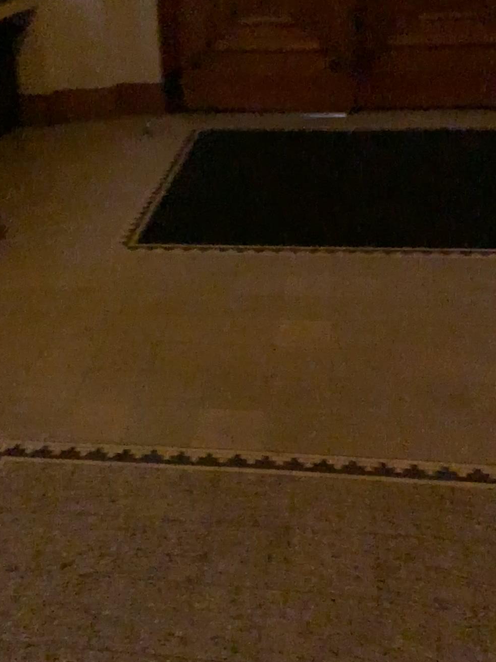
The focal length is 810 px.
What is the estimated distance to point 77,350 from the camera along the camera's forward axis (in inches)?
110

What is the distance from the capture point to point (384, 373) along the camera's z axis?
8.59 ft

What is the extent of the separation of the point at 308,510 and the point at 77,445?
2.29 ft

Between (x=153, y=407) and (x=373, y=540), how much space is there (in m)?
0.83

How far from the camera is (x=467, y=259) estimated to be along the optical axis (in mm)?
3428

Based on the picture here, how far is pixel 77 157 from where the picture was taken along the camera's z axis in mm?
4829

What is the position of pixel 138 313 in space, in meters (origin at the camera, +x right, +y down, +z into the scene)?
(-0.41, -0.07, 3.03)

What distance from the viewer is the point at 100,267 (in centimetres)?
341

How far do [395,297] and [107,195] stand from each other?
5.91 feet

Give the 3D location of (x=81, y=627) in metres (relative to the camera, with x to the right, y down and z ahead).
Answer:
(-0.35, 0.63, 1.72)

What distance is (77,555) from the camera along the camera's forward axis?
1909 millimetres

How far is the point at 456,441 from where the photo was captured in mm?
2299

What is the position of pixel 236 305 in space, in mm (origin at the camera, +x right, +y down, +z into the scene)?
(-43, -97, 3072)

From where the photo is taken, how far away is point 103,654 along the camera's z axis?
166 cm

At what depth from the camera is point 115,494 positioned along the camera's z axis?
2.11 meters

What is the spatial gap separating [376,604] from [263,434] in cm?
68
